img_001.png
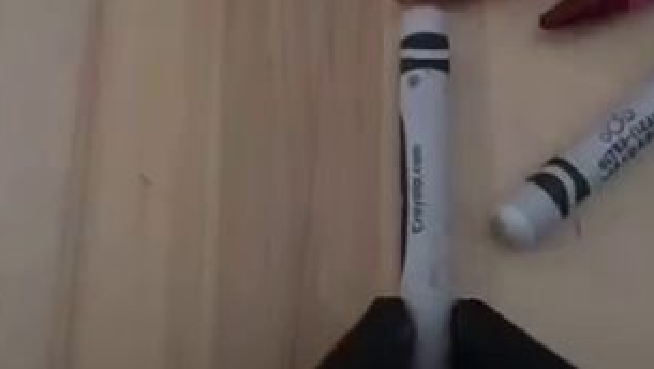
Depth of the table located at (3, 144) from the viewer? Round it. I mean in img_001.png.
Approx. 0.11 m
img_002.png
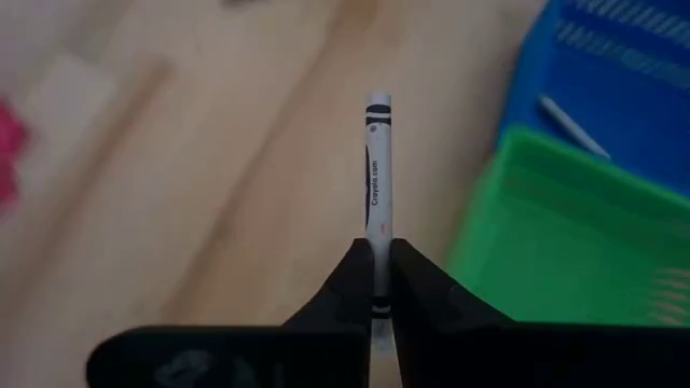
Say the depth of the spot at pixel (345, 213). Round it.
Approx. 0.21 m
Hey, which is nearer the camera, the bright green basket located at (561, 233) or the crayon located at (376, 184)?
The crayon
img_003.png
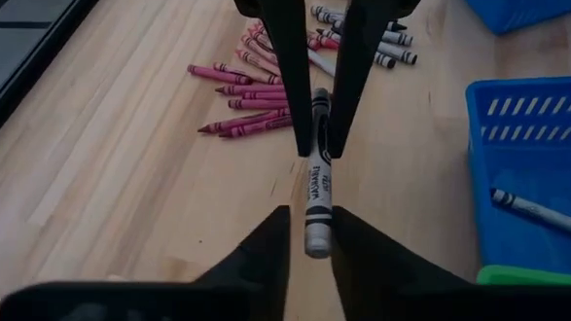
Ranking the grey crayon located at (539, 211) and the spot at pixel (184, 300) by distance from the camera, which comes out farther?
The grey crayon located at (539, 211)
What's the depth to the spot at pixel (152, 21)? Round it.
Approx. 0.41 m
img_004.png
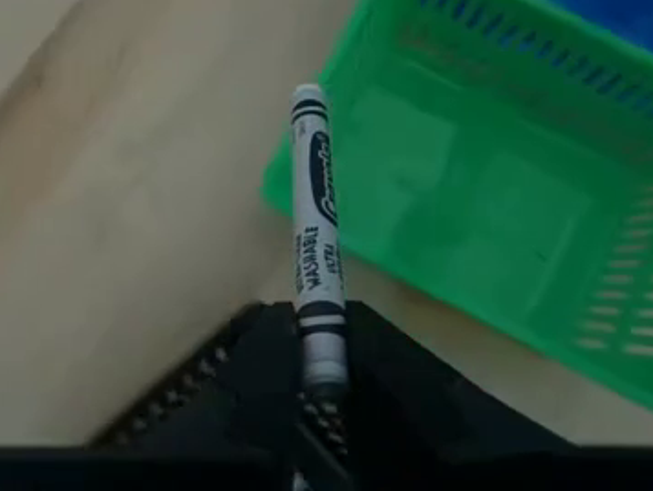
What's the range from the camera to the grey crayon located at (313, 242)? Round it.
Approx. 0.10 m
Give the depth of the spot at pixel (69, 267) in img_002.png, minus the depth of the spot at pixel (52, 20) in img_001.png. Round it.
0.07 m
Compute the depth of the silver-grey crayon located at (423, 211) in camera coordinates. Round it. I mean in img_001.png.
Approx. 0.10 m
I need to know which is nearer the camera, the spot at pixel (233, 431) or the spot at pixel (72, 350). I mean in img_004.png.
The spot at pixel (233, 431)
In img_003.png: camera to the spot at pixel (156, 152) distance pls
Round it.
Approx. 0.30 m
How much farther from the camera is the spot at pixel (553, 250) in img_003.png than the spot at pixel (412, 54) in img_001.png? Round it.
0.08 m
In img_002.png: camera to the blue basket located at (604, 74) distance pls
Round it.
Approx. 0.24 m
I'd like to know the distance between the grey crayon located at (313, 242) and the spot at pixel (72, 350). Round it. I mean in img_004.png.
Approx. 0.16 m
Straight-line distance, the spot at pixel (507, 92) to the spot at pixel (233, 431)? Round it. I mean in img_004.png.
Approx. 0.23 m
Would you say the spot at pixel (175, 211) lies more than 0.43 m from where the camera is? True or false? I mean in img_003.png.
False
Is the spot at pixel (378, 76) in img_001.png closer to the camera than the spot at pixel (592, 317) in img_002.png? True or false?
True
